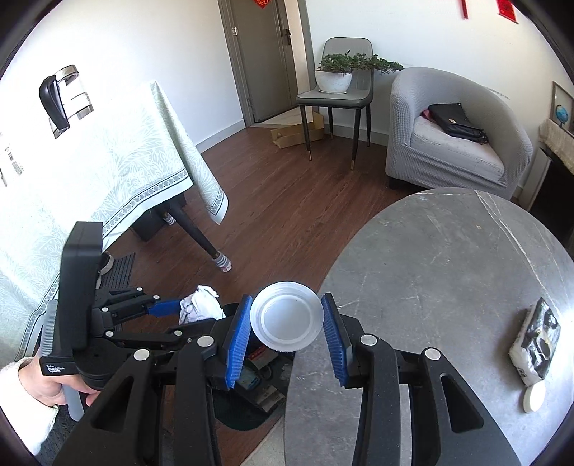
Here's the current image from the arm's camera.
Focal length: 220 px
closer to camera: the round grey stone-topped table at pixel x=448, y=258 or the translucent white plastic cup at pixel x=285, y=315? The translucent white plastic cup
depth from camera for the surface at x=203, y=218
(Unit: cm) 111.4 cm
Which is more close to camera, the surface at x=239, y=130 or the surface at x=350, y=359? The surface at x=350, y=359
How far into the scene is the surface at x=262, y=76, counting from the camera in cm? 183.7 cm
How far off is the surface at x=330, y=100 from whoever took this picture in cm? 99.7 cm
